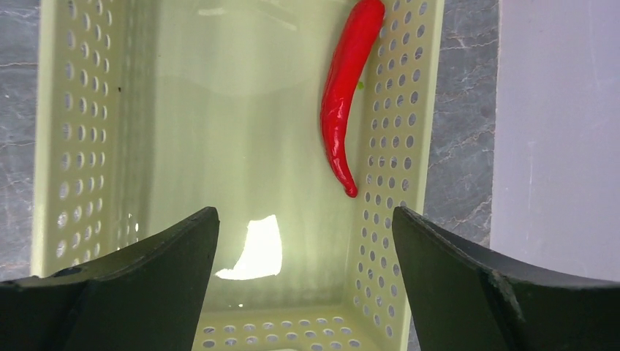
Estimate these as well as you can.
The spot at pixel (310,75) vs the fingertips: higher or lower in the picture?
Higher.
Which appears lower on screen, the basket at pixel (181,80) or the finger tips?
The finger tips.
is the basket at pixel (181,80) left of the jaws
Yes.
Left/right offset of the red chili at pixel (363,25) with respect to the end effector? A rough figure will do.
Right by 0.04 m.
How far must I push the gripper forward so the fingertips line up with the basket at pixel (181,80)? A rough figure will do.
0.12 m.
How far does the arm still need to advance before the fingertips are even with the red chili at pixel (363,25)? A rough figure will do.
0.16 m.
